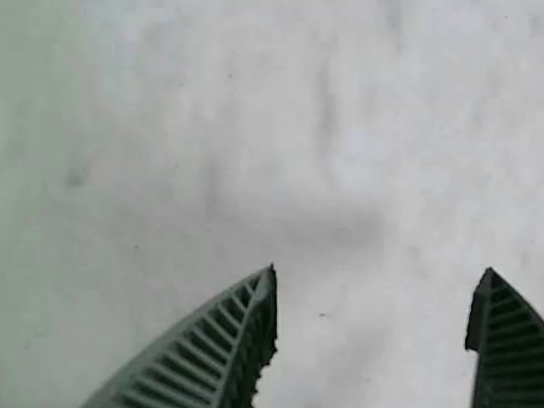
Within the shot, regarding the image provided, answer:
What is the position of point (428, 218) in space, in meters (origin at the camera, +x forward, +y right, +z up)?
(0.150, 0.044, -0.004)

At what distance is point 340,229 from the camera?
0.15 m

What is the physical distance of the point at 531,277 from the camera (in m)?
0.14

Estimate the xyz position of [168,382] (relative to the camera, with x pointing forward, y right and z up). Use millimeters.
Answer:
(91, -17, -29)

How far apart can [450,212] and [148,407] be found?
9.8cm

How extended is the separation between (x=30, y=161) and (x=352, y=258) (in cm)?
10.4

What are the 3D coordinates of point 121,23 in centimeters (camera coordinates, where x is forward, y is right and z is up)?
(16.7, -4.6, 5.5)

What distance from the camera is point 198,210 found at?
0.535 feet

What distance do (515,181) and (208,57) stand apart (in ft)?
0.31

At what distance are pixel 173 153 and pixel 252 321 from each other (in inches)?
2.97

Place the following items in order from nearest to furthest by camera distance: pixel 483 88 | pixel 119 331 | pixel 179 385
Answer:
pixel 179 385, pixel 483 88, pixel 119 331

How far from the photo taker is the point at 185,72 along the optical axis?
6.42 inches

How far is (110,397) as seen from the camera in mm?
86

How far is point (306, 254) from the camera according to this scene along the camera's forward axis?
6.19 inches

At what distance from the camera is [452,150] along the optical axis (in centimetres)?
14.9

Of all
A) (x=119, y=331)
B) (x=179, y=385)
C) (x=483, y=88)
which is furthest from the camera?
(x=119, y=331)

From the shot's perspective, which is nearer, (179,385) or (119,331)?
(179,385)

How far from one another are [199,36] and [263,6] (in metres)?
0.02

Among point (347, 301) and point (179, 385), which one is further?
point (347, 301)

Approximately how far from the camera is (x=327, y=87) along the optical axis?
0.15m

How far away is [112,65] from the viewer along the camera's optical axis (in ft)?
0.55

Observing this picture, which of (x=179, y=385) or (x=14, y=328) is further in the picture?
(x=14, y=328)

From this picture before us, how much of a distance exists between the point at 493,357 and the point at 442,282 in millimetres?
53
